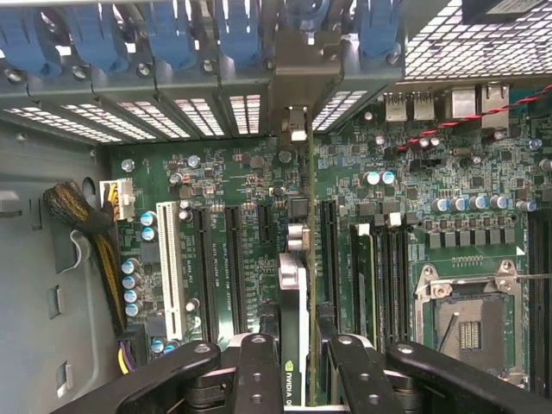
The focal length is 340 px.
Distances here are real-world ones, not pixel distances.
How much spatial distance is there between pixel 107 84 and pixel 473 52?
0.151 meters

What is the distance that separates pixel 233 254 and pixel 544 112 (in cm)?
22.6

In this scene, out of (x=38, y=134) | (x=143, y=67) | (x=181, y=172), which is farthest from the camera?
(x=181, y=172)

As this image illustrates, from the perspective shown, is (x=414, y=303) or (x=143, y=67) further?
(x=414, y=303)

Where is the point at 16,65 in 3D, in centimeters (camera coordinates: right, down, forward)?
(-7.6, -4.3, 9.8)

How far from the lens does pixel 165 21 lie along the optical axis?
0.092 meters

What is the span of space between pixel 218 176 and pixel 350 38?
0.427 ft

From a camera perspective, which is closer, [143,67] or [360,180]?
[143,67]

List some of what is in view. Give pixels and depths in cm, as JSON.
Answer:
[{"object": "gpu", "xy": [293, 284], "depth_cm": 14.2}, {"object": "green motherboard", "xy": [224, 173], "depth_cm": 22.0}, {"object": "blue clips", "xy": [237, 25], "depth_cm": 9.6}, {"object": "bare CPU socket", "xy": [469, 323], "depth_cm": 23.2}]

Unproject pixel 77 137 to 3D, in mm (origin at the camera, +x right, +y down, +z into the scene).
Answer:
(-104, -39, 177)

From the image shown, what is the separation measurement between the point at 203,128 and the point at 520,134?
210 millimetres

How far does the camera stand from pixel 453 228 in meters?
0.229

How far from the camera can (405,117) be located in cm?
20.8

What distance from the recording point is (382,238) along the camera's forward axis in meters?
0.223

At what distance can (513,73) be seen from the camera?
0.185m

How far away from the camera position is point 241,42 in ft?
0.325

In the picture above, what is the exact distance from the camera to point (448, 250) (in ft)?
0.752

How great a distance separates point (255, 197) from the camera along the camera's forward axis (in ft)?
0.727
